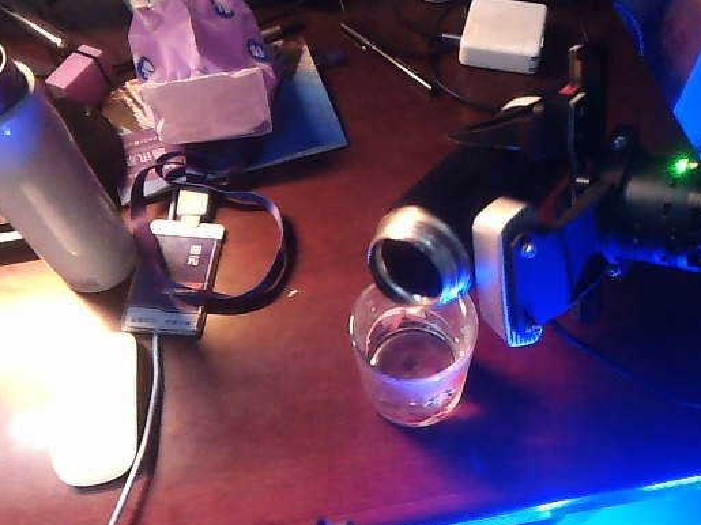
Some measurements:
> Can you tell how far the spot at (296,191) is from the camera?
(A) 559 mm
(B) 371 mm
A
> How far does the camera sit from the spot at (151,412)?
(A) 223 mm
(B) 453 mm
B
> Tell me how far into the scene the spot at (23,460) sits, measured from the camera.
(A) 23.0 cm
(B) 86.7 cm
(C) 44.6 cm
C
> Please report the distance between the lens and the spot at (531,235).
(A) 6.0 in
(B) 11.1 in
B
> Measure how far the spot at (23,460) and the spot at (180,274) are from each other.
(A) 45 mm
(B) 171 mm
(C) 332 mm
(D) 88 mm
B
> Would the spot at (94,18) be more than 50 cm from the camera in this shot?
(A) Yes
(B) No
A
